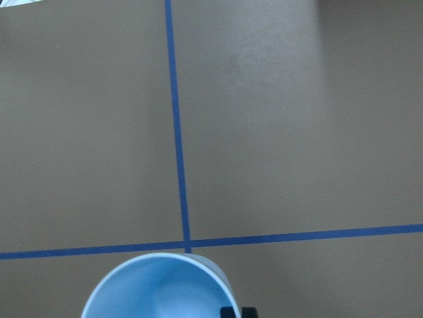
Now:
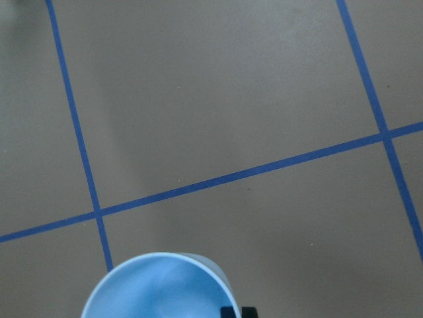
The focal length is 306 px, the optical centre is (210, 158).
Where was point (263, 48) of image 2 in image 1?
[104, 144]
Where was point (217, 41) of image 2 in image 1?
[69, 128]
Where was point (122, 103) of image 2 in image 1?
out of view
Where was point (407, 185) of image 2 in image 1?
hidden
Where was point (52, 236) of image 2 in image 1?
out of view
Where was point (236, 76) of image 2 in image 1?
[78, 163]
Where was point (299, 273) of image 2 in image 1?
out of view
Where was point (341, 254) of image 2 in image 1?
out of view
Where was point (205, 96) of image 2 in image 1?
[50, 174]
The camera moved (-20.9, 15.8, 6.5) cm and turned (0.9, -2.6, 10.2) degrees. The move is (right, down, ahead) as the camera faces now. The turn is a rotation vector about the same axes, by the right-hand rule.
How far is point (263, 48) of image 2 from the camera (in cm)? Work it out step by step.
Same point in image 1: (104, 144)
Lens distortion: small
With the camera's turn undone = (104, 144) rotated by (-0.9, 2.6, -10.2) degrees = (119, 166)
Parallax in x = 119 − 263 = -144 px
Pixels from centre = 119 − 210 = -91 px
Depth = (focal length × move right − pixels from centre × move ahead) ÷ parallax = (306 × (-20.9) − (-91) × 6.5) ÷ (-144) = (-6395.4 − (-591.5)) ÷ (-144) = -5803.9 ÷ (-144) = 40.3 cm
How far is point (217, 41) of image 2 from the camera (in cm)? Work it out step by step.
Same point in image 1: (69, 128)
Lens distortion: small
With the camera's turn undone = (69, 128) rotated by (-0.9, 2.6, -10.2) degrees = (83, 157)
Parallax in x = 83 − 217 = -134 px
Pixels from centre = 83 − 210 = -127 px
Depth = (focal length × move right − pixels from centre × move ahead) ÷ parallax = (306 × (-20.9) − (-127) × 6.5) ÷ (-134) = (-6395.4 − (-825.5)) ÷ (-134) = -5569.9 ÷ (-134) = 41.6 cm
